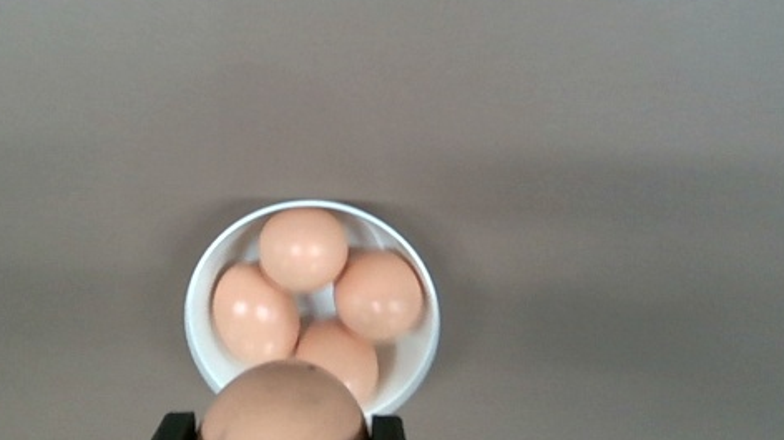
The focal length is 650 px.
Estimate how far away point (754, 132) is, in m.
0.32
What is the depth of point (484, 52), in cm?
31.1
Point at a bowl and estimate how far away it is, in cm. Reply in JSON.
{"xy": [407, 356], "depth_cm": 31.8}
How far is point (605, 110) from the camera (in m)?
0.32
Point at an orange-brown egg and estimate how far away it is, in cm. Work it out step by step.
Location: (377, 289)
Endpoints: (379, 251), (379, 341)
Apparent span = 341 - 251 = 90 px
Actual span: about 4.2 cm
Distance from the camera = focal length * actual span / apparent span = 650 * 4.2 / 90 = 30.3 cm
